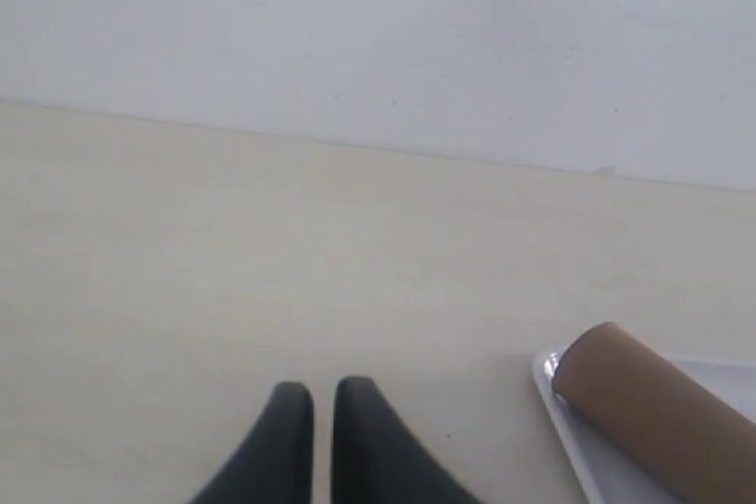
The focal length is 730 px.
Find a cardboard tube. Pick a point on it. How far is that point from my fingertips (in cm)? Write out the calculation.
Where the fingertips would meet: at (333, 465), depth ≈ 12.0 cm
Cardboard tube: at (735, 475), depth ≈ 33.0 cm
Forward = object depth − fingertip depth = 33.0 − 12.0 = 21.0 cm
Right of the fingertips ≈ 18.3 cm
Down from the fingertips ≈ 6.0 cm
Distance = √(forward² + right² + down²) = √(21.0² + 18.3² + 6.0²) = 28.5 cm
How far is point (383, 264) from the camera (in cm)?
50.5
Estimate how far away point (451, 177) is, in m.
0.658
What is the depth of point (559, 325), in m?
0.474
